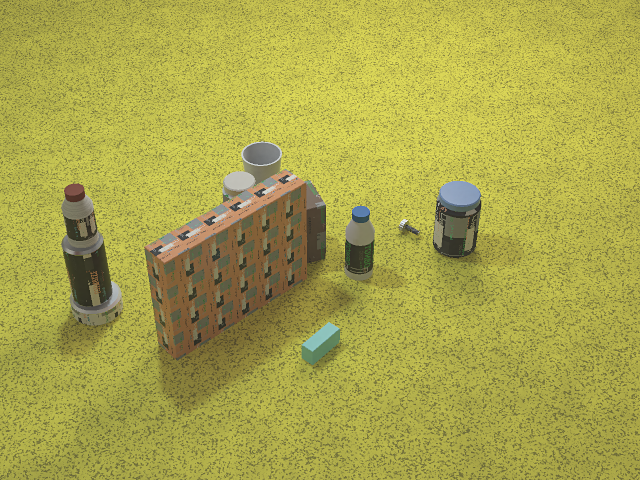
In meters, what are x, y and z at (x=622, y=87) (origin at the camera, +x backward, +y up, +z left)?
(-2.270, 0.333, -0.661)

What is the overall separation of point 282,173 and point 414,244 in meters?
0.32

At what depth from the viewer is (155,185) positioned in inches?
78.99

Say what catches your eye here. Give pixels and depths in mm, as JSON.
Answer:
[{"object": "box", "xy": [228, 263], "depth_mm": 1632}, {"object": "jar", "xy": [457, 219], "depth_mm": 1785}]

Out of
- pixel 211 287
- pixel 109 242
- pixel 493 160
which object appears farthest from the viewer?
pixel 493 160

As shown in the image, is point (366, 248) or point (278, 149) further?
point (278, 149)

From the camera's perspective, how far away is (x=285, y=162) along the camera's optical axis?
2063 mm

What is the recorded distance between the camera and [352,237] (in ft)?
5.73

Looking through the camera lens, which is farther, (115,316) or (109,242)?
(109,242)

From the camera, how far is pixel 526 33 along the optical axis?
8.016 feet

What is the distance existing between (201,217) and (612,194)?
83.8cm

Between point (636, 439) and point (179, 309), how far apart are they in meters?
0.72

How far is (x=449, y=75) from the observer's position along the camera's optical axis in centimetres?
230.5

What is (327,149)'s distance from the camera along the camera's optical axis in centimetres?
209.6

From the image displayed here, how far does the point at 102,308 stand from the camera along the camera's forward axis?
1705 mm

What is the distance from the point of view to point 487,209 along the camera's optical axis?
6.410ft

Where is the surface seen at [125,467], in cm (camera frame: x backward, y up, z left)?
(-150.9, -33.0, 28.2)

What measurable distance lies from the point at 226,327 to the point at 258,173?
325mm
